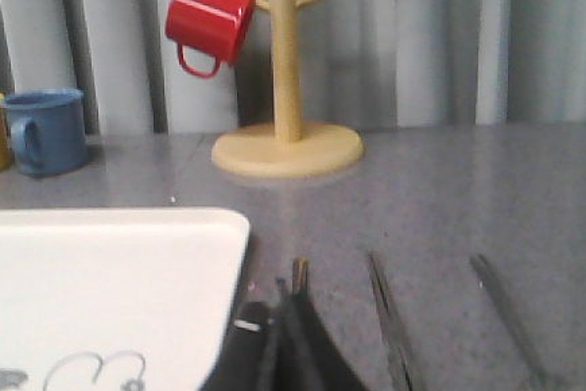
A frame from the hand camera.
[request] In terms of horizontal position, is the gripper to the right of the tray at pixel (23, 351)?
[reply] yep
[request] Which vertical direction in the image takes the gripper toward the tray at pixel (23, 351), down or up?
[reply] down
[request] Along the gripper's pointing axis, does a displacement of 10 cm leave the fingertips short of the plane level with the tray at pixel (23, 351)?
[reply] yep
